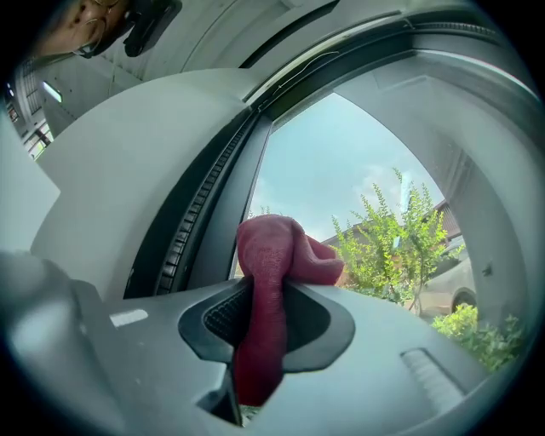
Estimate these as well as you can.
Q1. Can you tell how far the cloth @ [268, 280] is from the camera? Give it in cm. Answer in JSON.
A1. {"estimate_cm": 9.3}

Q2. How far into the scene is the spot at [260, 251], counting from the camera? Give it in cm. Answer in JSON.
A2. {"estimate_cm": 10.2}

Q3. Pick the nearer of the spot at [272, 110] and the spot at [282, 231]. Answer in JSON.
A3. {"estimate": "spot at [282, 231]"}

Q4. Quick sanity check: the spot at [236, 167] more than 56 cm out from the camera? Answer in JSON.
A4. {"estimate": false}

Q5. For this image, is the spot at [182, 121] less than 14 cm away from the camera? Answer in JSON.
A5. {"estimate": false}

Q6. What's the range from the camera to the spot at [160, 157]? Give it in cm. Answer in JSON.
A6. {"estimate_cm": 17.2}

